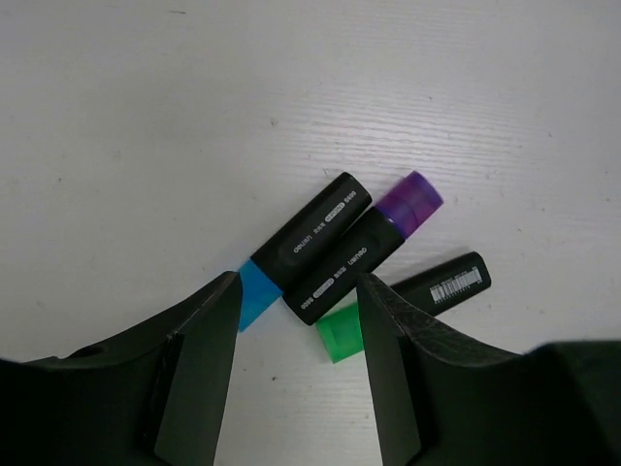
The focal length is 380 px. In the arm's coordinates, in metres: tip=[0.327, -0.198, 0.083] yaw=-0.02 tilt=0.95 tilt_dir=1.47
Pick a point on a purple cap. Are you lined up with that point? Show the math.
Purple cap: at (410, 203)
Where the gripper would land if it went straight down: (290, 274)
Offset right in the image: about 0.066 m
Offset up in the image: about 0.038 m
Image right, in the arm's axes = (cos(yaw), sin(yaw)) = (cos(-0.02), sin(-0.02)) = (1.000, -0.020)
Image up, in the arm's axes = (-sin(yaw), cos(yaw)) = (0.020, 1.000)
Move = offset right * image right + offset up * image up = 0.066 * (1.000, -0.020) + 0.038 * (0.020, 1.000) = (0.067, 0.037) m
Target = tip + move = (0.327, -0.198) + (0.067, 0.037) = (0.394, -0.161) m
Length of the move = sqrt(0.067^2 + 0.037^2) = 0.077 m
Lined up (within 0.02 m)? 0.077 >= 0.02, so no
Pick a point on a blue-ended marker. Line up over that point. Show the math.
Blue-ended marker: at (281, 261)
Where the gripper would land if it went straight down: (290, 274)
Offset right in the image: about -0.005 m
Offset up in the image: about 0.006 m
Image right, in the arm's axes = (cos(yaw), sin(yaw)) = (cos(-0.02), sin(-0.02)) = (1.000, -0.020)
Image up, in the arm's axes = (-sin(yaw), cos(yaw)) = (0.020, 1.000)
Move = offset right * image right + offset up * image up = -0.005 * (1.000, -0.020) + 0.006 * (0.020, 1.000) = (-0.005, 0.006) m
Target = tip + move = (0.327, -0.198) + (-0.005, 0.006) = (0.322, -0.192) m
Length of the move = sqrt((-0.005)^2 + 0.006^2) = 0.008 m
Lined up already (within 0.02 m)? 0.008 < 0.02, so yes
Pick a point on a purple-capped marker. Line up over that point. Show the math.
Purple-capped marker: at (384, 227)
Where the gripper would land if it went straight down: (290, 274)
Offset right in the image: about 0.052 m
Offset up in the image: about 0.025 m
Image right, in the arm's axes = (cos(yaw), sin(yaw)) = (cos(-0.02), sin(-0.02)) = (1.000, -0.020)
Image up, in the arm's axes = (-sin(yaw), cos(yaw)) = (0.020, 1.000)
Move = offset right * image right + offset up * image up = 0.052 * (1.000, -0.020) + 0.025 * (0.020, 1.000) = (0.052, 0.024) m
Target = tip + move = (0.327, -0.198) + (0.052, 0.024) = (0.379, -0.174) m
Length of the move = sqrt(0.052^2 + 0.024^2) = 0.057 m
Lined up already (within 0.02 m)? 0.057 >= 0.02, so no
